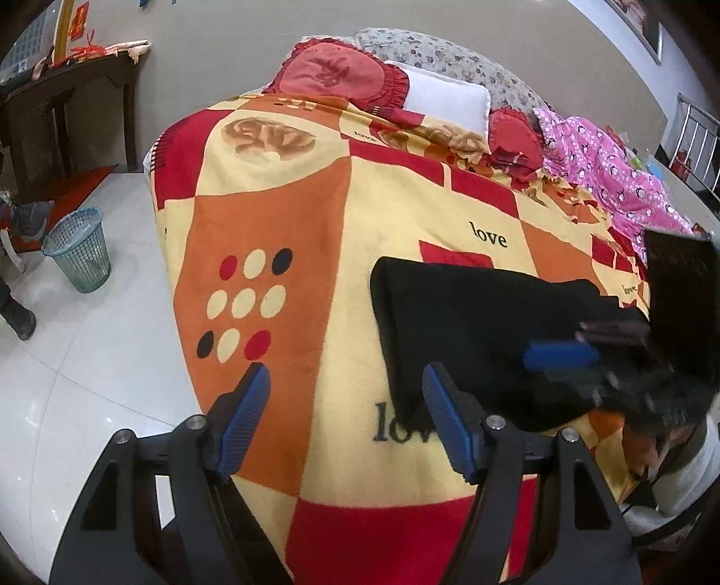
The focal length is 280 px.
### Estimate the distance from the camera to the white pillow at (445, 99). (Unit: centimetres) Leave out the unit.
69.1

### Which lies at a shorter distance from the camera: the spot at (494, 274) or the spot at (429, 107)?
spot at (494, 274)

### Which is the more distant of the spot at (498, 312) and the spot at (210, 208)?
spot at (210, 208)

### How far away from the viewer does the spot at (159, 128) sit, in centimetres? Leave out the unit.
108.7

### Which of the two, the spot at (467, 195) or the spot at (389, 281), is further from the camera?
spot at (467, 195)

